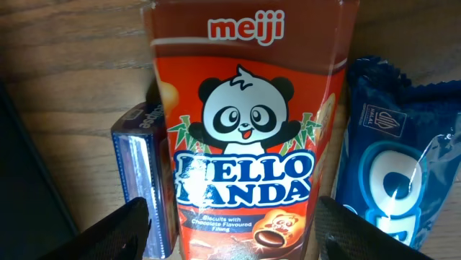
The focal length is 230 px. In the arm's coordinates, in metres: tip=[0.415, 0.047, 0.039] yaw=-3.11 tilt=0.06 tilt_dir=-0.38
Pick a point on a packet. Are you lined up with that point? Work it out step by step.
Packet: pixel (400, 154)
Going straight down, the gripper lands at: (228, 204)
Offset right in the picture: about 0.070 m
Offset up in the picture: about 0.023 m
Picture right, in the arm's axes = (cos(yaw), sin(yaw)) = (cos(-3.11), sin(-3.11)) = (-1.000, -0.032)
Picture up, in the arm's axes = (-sin(yaw), cos(yaw)) = (0.032, -1.000)
Move = offset right * picture right + offset up * picture up = 0.070 * (-1.000, -0.032) + 0.023 * (0.032, -1.000) = (-0.069, -0.025) m
Goal = tip + move = (0.415, 0.047) + (-0.069, -0.025) = (0.346, 0.022) m
Distance to move = sqrt((-0.069)^2 + (-0.025)^2) = 0.073 m
Lined up (within 0.02 m)? 0.073 >= 0.02, so no
